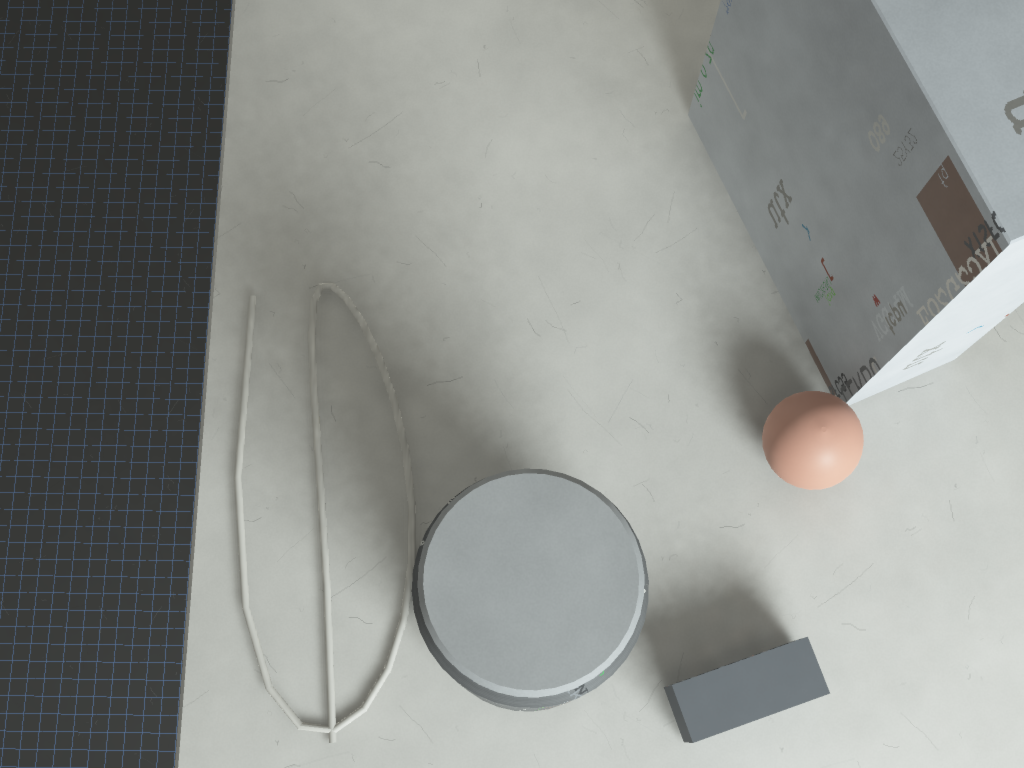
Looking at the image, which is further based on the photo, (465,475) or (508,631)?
(465,475)

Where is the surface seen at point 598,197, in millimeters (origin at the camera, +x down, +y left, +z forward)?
(-88, -41, 617)

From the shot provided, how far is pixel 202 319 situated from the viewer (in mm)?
1377

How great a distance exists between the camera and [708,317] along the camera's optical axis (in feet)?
1.975

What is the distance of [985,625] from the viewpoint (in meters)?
0.567

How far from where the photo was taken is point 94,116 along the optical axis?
4.710 feet

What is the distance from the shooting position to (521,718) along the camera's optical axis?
557mm

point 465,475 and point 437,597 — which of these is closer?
point 437,597

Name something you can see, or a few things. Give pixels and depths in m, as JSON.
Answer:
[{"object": "block", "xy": [746, 690], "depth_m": 0.531}]

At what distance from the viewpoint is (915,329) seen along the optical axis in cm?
47.6

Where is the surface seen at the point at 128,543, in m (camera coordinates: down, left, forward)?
(0.161, 0.386, 1.317)

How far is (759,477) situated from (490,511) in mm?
187

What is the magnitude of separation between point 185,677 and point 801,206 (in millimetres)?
327

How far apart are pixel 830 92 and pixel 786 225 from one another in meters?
0.102

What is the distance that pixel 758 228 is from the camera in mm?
596

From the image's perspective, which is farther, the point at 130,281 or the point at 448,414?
the point at 130,281

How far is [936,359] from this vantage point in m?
0.568

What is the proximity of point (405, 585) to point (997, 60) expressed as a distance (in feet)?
1.042
